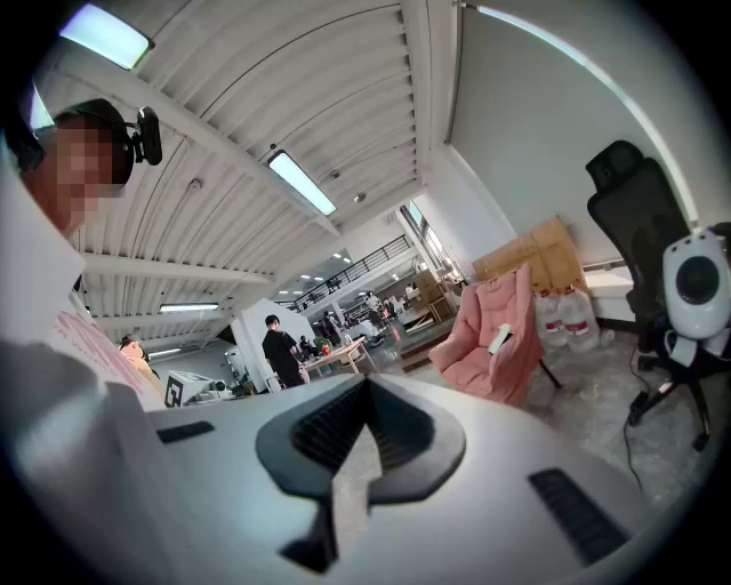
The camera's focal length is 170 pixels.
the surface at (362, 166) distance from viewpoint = 2.04 m.
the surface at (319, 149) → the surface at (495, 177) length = 1.90 m.
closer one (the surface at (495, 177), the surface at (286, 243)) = The surface at (495, 177).
